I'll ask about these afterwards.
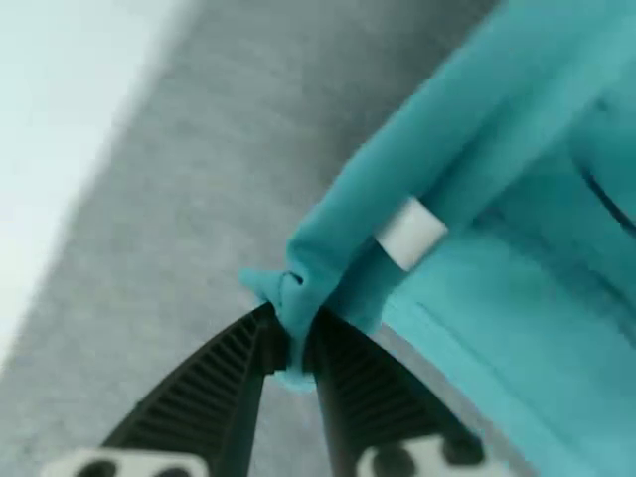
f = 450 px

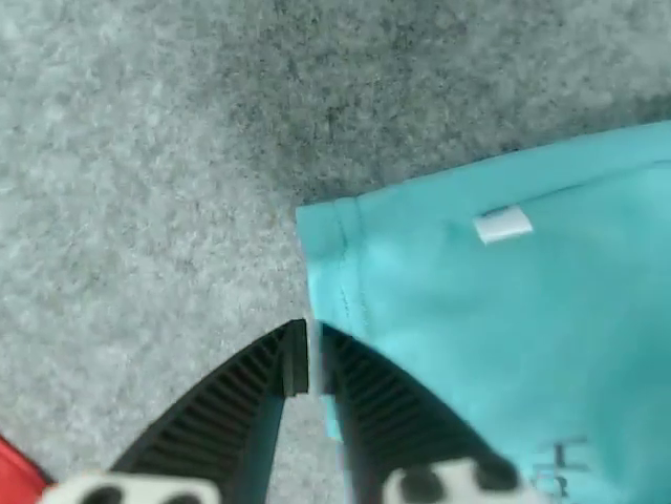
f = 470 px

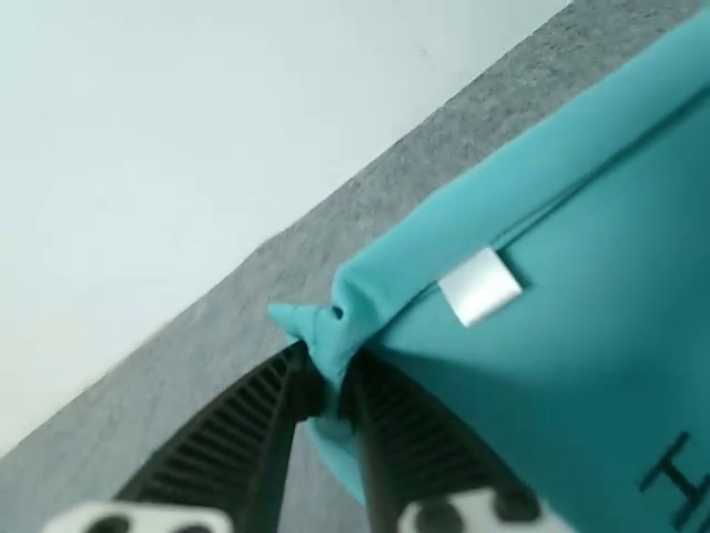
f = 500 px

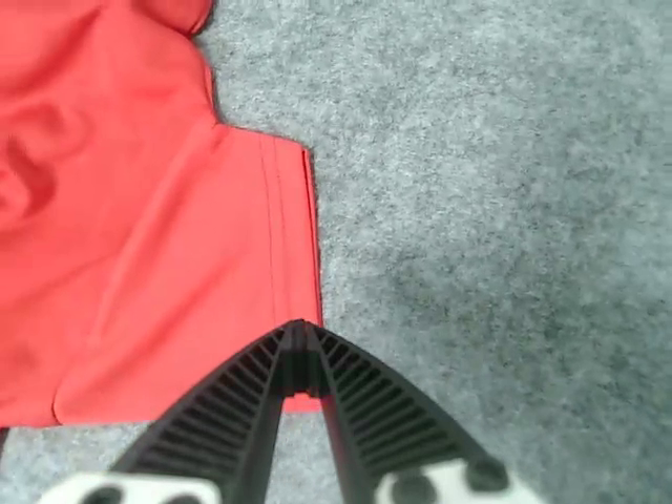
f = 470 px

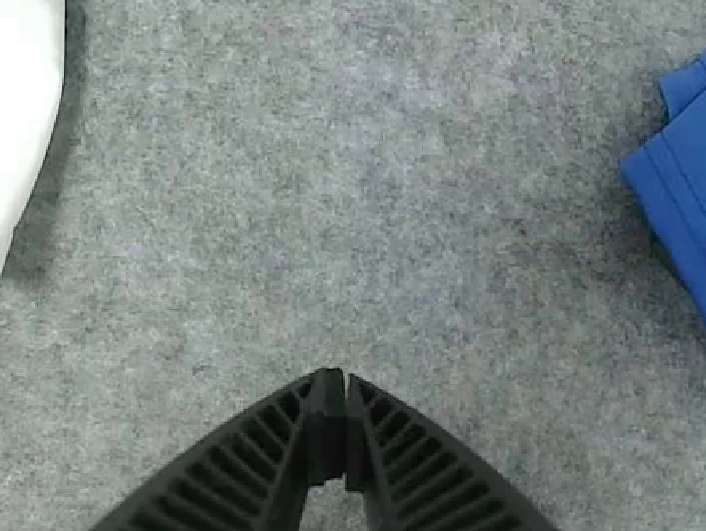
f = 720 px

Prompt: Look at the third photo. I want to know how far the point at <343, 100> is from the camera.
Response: about 33.5 cm

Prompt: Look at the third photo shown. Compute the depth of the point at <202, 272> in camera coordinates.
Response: about 39.7 cm

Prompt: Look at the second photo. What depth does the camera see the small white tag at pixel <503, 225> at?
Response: about 14.1 cm

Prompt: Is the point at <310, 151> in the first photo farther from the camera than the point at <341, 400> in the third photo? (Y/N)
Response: Y

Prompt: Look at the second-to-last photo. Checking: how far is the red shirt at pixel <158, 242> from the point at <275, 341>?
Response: about 9.5 cm

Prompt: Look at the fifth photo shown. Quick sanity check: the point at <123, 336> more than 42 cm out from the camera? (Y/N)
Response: N

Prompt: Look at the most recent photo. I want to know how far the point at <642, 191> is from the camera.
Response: about 25.0 cm

